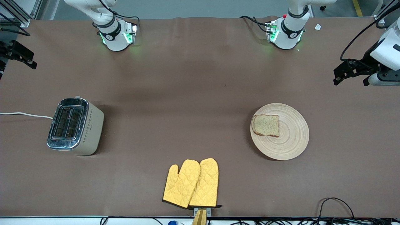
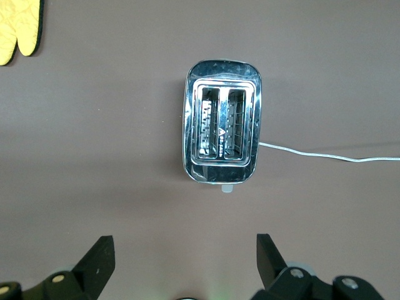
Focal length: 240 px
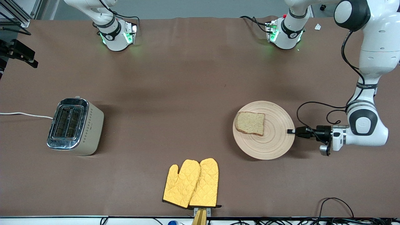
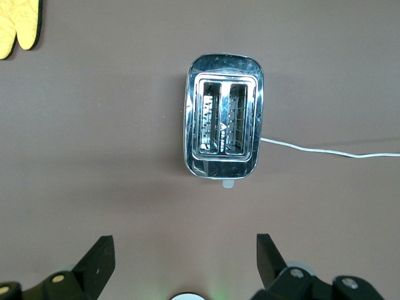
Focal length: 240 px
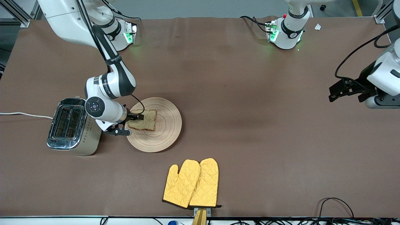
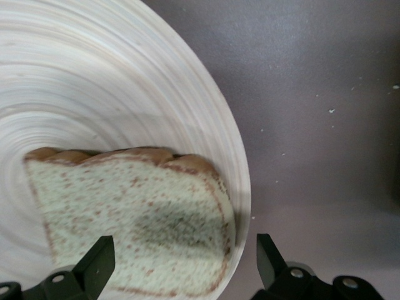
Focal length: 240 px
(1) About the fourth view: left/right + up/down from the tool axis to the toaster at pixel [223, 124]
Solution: 5.7 centimeters to the right, 7.5 centimeters up
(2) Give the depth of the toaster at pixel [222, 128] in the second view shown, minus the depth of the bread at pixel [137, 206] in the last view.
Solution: 31.8 centimeters
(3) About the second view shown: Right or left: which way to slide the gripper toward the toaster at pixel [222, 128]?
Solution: right
